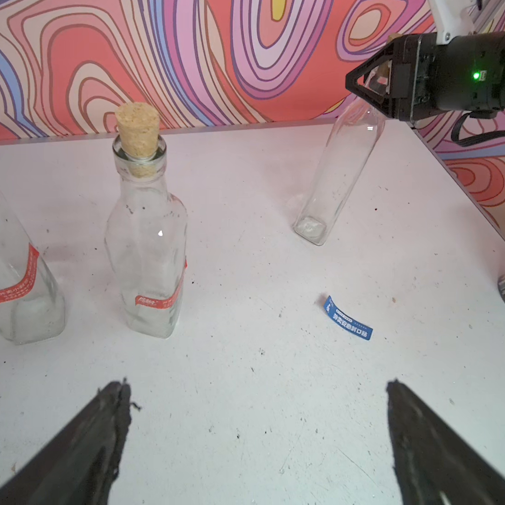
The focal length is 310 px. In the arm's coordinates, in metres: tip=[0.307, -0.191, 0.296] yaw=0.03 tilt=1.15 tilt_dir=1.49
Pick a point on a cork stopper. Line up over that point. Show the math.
Cork stopper: at (135, 116)
Where the gripper would land: (185, 459)
Error right in the image ≈ -0.062 m
Error up in the image ≈ 0.124 m
Image right, in the arm's axes = (cos(yaw), sin(yaw)) = (cos(0.03), sin(0.03)) = (1.000, 0.030)
Image up, in the arm's axes = (-sin(yaw), cos(yaw)) = (-0.030, 1.000)
Move = error right × image right + error up × image up = -0.062 × (1.000, 0.030) + 0.124 × (-0.030, 1.000) = (-0.066, 0.122) m
New position = tip + move = (0.307, -0.191) + (-0.066, 0.122) = (0.241, -0.069) m
Length of the move = √((-0.066)² + 0.122²) = 0.139 m
Already lined up (within 0.02 m)? 0.139 ≥ 0.02, so no
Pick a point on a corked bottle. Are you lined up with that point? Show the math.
Corked bottle: at (145, 238)
Where the gripper would land: (185, 459)
Error right in the image ≈ -0.057 m
Error up in the image ≈ 0.109 m
Image right, in the arm's axes = (cos(yaw), sin(yaw)) = (cos(0.03), sin(0.03)) = (1.000, 0.030)
Image up, in the arm's axes = (-sin(yaw), cos(yaw)) = (-0.030, 1.000)
Move = error right × image right + error up × image up = -0.057 × (1.000, 0.030) + 0.109 × (-0.030, 1.000) = (-0.060, 0.107) m
New position = tip + move = (0.307, -0.191) + (-0.060, 0.107) = (0.247, -0.084) m
Length of the move = √((-0.060)² + 0.107²) = 0.123 m
Lined up (within 0.02 m)? 0.123 ≥ 0.02, so no
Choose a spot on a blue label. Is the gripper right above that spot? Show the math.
Blue label: at (349, 324)
Where the gripper would land: (185, 459)
Error right in the image ≈ 0.208 m
Error up in the image ≈ 0.147 m
Image right, in the arm's axes = (cos(yaw), sin(yaw)) = (cos(0.03), sin(0.03)) = (1.000, 0.030)
Image up, in the arm's axes = (-sin(yaw), cos(yaw)) = (-0.030, 1.000)
Move = error right × image right + error up × image up = 0.208 × (1.000, 0.030) + 0.147 × (-0.030, 1.000) = (0.204, 0.153) m
New position = tip + move = (0.307, -0.191) + (0.204, 0.153) = (0.511, -0.038) m
Length of the move = √(0.204² + 0.153²) = 0.255 m
Lined up (within 0.02 m)? 0.255 ≥ 0.02, so no
